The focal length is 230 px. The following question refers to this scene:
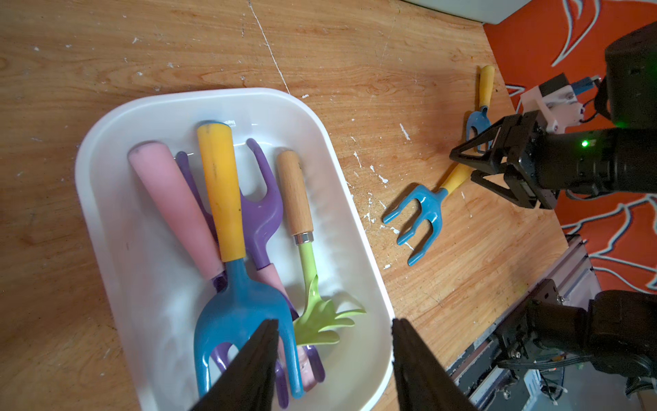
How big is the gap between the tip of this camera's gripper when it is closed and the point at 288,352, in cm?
9.3

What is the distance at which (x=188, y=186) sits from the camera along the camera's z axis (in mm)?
180

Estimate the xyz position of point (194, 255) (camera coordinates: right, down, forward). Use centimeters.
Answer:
(-10.2, 3.9, 17.0)

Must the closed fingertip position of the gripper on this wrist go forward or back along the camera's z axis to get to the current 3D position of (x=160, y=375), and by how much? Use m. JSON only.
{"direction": "forward", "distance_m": 0.039}

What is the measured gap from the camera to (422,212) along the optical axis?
31.6 centimetres

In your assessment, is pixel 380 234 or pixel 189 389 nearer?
pixel 189 389

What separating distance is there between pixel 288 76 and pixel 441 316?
0.344 meters

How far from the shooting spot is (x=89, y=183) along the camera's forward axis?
0.125m

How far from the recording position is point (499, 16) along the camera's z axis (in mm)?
536

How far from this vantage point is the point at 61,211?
166mm

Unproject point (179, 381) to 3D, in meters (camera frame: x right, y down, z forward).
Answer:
(-0.104, 0.116, 0.156)

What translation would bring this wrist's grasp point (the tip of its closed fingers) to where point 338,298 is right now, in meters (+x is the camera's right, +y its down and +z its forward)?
(0.006, 0.047, 0.145)

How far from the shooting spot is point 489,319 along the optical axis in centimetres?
34.2

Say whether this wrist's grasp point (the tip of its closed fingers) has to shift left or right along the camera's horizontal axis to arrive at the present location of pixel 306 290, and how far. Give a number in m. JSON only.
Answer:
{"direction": "left", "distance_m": 0.022}

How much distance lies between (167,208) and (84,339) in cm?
9.8

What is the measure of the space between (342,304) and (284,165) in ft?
0.478

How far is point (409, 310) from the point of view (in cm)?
28.2

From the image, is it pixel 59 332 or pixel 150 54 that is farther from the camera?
pixel 150 54

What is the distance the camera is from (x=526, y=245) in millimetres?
432

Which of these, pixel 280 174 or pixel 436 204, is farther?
pixel 436 204

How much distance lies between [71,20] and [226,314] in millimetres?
262

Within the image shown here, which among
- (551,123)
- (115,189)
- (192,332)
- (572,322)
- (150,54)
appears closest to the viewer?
(115,189)

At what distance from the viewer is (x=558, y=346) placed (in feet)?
1.134

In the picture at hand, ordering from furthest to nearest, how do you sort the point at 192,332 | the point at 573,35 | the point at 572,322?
the point at 573,35 > the point at 572,322 > the point at 192,332

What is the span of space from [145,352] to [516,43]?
833 millimetres

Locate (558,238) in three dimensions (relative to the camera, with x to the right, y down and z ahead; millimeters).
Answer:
(488, 80, 494)

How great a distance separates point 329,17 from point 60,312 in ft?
1.320
